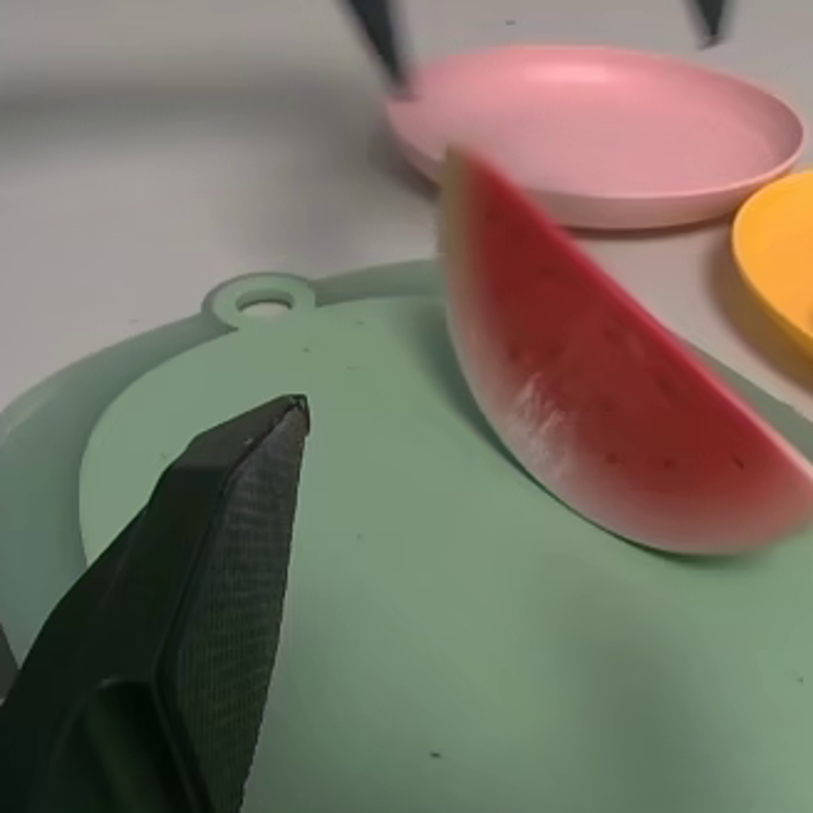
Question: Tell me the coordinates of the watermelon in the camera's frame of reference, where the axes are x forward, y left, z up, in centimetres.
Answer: (23.3, -2.2, -0.9)

